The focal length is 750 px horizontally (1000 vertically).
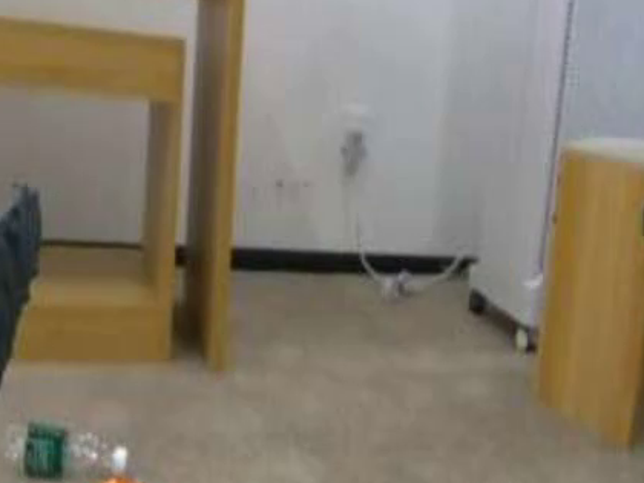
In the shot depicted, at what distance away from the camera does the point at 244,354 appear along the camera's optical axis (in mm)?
1547

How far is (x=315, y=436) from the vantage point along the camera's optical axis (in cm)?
127.5

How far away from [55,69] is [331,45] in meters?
0.97

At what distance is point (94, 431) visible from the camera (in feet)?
3.85

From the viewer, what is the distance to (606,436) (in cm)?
143.0

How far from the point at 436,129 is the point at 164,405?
1.25 meters

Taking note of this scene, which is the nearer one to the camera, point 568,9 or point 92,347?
point 92,347

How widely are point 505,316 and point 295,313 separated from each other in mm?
600

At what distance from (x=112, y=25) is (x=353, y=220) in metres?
0.81

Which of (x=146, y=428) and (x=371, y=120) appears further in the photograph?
(x=371, y=120)

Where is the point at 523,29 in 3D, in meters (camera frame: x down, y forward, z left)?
(-0.391, 1.830, -0.494)

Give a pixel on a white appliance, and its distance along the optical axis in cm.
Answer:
(624,25), 173.5 cm

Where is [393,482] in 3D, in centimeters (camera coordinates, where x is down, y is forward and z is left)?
(28.4, 117.7, -11.2)

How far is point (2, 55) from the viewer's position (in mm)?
1296

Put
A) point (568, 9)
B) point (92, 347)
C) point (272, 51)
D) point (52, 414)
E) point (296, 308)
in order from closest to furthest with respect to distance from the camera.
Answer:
1. point (52, 414)
2. point (92, 347)
3. point (568, 9)
4. point (296, 308)
5. point (272, 51)

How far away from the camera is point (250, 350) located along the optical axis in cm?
158.9

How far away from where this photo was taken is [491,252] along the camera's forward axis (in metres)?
1.95

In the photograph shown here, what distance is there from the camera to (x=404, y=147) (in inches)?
88.31
